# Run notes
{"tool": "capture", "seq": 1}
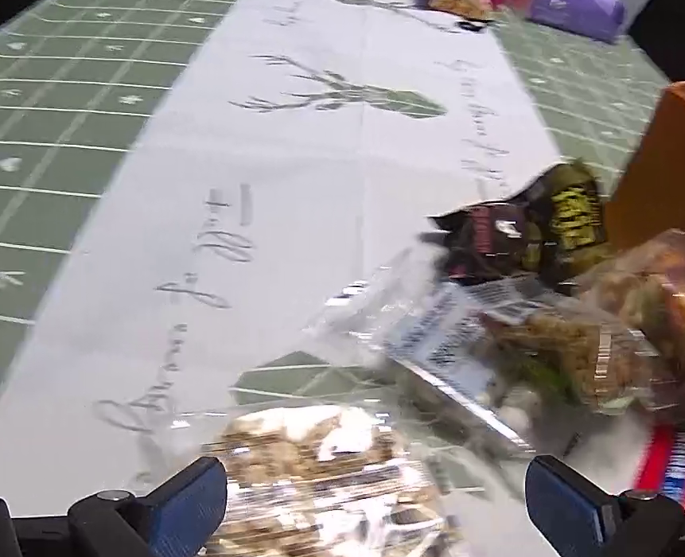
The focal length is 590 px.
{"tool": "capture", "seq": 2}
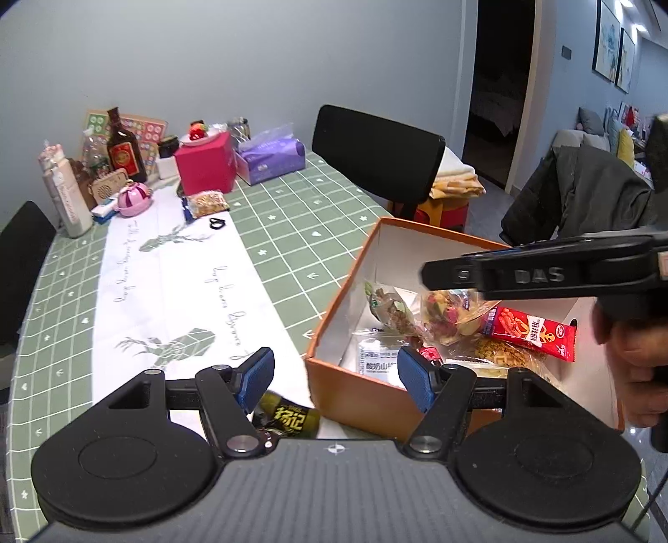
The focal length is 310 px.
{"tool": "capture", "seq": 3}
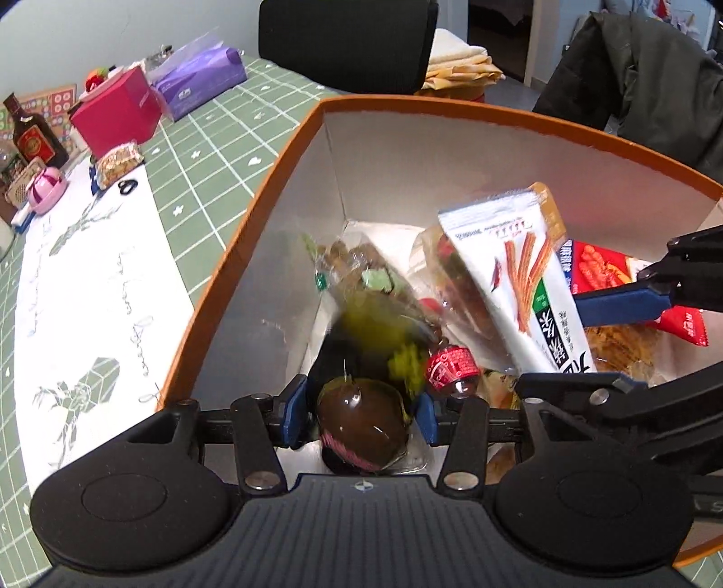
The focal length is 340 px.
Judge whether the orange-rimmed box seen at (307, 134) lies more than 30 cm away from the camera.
no
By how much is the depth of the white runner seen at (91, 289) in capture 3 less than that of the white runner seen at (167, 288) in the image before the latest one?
16.8 cm
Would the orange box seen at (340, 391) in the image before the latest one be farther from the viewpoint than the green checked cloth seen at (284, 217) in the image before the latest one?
no
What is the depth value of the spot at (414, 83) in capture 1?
~48.0 cm
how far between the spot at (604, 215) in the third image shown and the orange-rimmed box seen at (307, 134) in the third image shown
~20.4 cm
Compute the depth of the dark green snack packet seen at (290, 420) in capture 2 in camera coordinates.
~26.3 cm
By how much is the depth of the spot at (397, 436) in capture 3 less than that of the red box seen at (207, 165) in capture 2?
49.0 cm
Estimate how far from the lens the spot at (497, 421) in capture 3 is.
~8.9 cm
